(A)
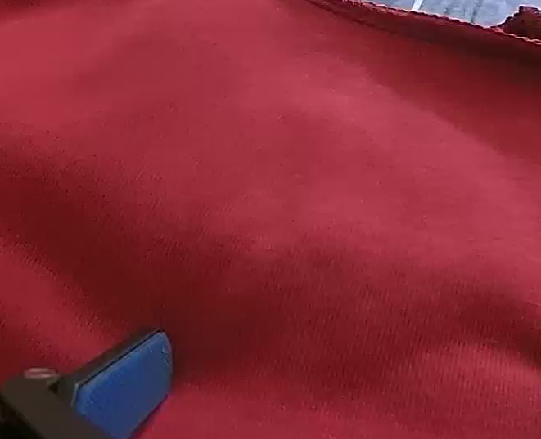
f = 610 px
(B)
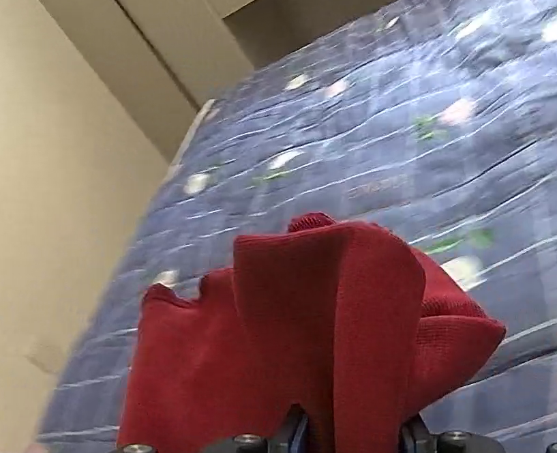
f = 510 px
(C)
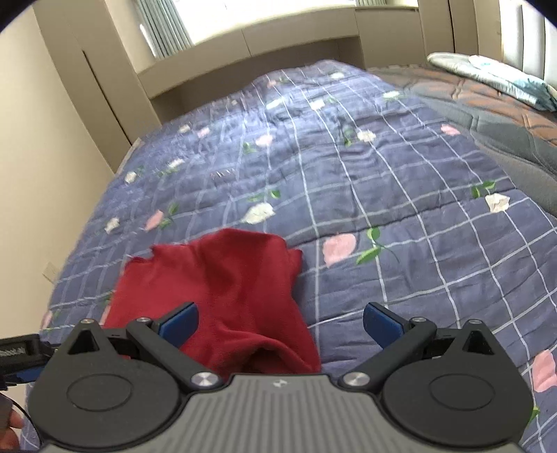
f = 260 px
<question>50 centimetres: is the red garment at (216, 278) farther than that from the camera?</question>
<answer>No</answer>
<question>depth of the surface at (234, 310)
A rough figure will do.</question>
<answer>~23 centimetres</answer>
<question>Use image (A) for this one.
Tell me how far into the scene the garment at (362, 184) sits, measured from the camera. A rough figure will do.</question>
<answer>~18 centimetres</answer>
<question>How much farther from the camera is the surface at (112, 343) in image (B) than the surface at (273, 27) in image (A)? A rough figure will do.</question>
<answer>37 centimetres</answer>
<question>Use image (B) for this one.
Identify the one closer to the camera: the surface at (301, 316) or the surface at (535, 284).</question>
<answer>The surface at (301, 316)</answer>
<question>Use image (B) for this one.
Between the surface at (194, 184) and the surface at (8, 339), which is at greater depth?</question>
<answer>The surface at (8, 339)</answer>
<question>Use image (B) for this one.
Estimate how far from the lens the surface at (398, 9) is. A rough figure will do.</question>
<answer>~97 centimetres</answer>
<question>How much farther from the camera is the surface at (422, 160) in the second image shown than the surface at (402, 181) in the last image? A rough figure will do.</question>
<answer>18 centimetres</answer>
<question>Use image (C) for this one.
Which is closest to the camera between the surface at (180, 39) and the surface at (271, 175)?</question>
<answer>The surface at (271, 175)</answer>
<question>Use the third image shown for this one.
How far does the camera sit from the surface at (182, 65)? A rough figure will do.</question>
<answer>~117 centimetres</answer>
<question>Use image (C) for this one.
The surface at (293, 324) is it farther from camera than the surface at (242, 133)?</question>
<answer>No</answer>
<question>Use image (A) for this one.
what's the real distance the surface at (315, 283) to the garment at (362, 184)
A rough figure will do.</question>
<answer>~4 centimetres</answer>
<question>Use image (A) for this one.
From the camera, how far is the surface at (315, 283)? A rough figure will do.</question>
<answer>~16 centimetres</answer>
